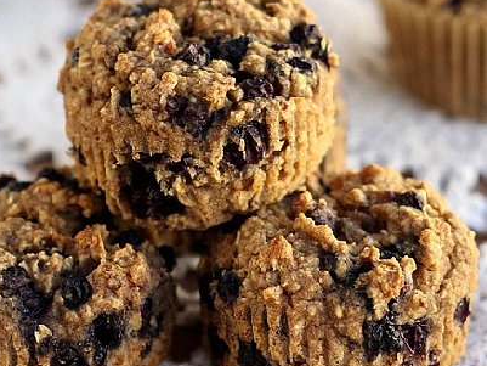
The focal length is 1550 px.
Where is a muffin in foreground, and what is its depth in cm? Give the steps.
Location: (198, 101)
Opposite edges: (69, 135), (337, 65)
Size in the image = sqrt((337 - 69)**2 + (135 - 65)**2) = 277 px
Actual size ~ 7.0 cm
Depth = focal length * actual size / size in the image = 1550 * 7.0 / 277 = 39.2 cm
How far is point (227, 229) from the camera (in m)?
0.409
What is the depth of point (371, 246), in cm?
38.8
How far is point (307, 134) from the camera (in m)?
0.396
